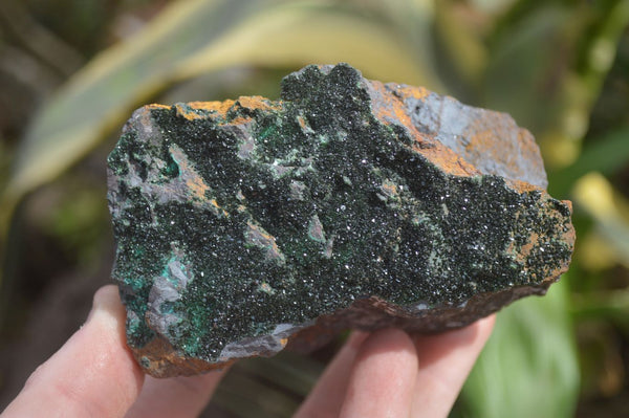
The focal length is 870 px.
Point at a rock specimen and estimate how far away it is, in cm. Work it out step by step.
Pixel: (322, 218)
Edges: (117, 240), (567, 202)
Apparent size = √((567 - 117)² + (240 - 202)²) = 452 px
Actual size ≈ 10.5 cm
Depth = focal length × actual size / apparent size = 870 × 10.5 / 452 = 20.2 cm
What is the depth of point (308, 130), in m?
0.204
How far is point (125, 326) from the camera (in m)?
0.206
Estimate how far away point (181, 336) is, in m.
0.200
